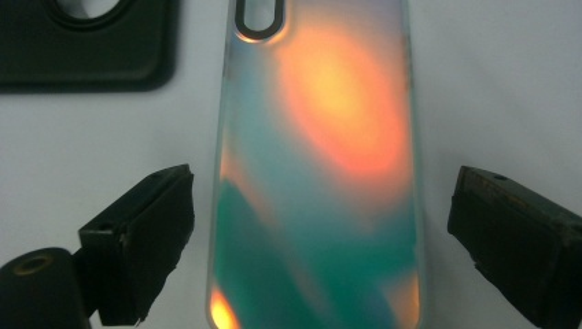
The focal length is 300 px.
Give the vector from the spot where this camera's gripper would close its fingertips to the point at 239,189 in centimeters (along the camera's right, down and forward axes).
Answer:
(-2.9, 0.4, 0.4)

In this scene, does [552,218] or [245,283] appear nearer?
[552,218]

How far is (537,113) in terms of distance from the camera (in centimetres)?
11.9

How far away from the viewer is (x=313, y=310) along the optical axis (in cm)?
10.6

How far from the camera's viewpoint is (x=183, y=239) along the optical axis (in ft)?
0.270

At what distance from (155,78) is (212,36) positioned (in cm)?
3.1

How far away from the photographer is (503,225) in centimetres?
7.0

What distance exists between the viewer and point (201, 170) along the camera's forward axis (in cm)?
11.9

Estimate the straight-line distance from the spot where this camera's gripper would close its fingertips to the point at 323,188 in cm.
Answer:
0.5

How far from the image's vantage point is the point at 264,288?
0.354 feet

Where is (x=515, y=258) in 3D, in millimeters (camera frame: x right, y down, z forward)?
(51, 22, 67)

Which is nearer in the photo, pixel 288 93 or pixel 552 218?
pixel 552 218

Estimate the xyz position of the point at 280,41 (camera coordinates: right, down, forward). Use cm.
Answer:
(-0.4, -5.1, 12.5)

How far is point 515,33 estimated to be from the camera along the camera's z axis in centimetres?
12.6

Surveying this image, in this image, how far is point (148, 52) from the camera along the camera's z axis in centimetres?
11.9

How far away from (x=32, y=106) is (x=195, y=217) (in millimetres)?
87

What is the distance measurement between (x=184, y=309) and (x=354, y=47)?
122 mm

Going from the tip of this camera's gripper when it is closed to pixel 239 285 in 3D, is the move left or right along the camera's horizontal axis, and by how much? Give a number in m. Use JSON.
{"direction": "left", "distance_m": 0.027}

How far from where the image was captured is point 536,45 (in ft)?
0.409

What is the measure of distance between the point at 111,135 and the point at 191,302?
74 millimetres

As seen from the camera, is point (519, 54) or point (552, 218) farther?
point (519, 54)

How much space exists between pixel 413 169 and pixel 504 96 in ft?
0.162

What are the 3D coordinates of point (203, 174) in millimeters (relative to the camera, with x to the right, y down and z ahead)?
(-34, 4, 118)

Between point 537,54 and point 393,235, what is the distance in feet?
0.323

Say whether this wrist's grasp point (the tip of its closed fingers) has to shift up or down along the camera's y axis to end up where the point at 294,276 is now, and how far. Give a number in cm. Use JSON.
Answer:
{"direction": "down", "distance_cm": 3.5}
